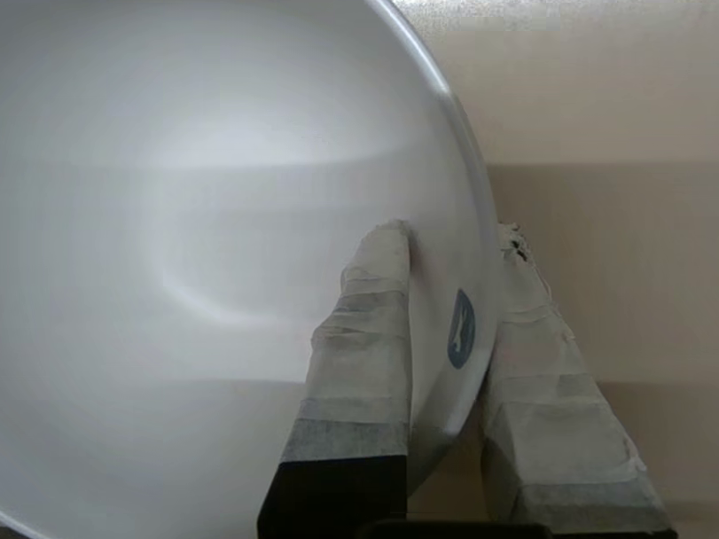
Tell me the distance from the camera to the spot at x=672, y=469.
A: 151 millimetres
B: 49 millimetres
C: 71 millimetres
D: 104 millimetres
A
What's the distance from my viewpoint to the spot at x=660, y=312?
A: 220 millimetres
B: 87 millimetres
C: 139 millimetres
C
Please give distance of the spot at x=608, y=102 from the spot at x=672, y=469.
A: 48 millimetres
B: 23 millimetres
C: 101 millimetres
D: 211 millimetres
C
